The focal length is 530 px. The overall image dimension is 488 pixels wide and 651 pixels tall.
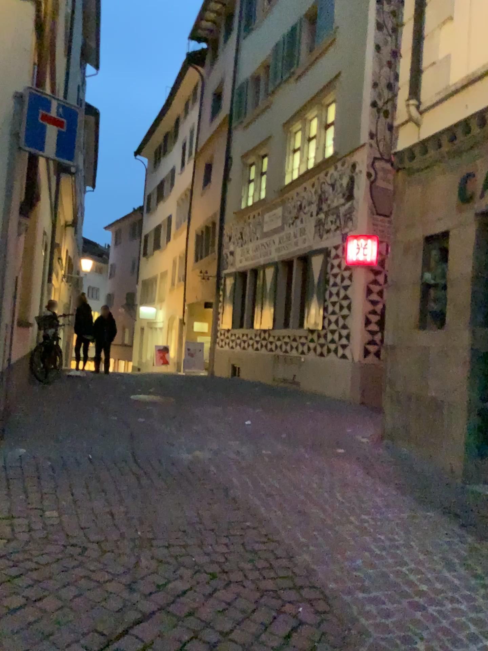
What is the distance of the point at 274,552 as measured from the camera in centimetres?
318

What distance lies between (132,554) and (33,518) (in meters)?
0.72

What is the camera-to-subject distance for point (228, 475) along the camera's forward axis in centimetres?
453

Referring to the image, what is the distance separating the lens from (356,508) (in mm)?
4035

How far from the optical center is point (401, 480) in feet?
15.5

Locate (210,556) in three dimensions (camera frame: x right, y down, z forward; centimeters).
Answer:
(-18, 134, 301)

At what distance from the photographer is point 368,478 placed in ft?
15.6

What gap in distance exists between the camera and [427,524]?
3.85 meters

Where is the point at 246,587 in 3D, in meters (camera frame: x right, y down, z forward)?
(0.02, 1.38, 2.73)

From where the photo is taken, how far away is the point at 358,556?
3.25 meters

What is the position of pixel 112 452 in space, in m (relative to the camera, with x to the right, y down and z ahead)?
(-1.16, 1.19, 4.74)

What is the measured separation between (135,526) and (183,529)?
30 cm

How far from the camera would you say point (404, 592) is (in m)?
2.89

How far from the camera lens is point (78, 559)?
2775 mm
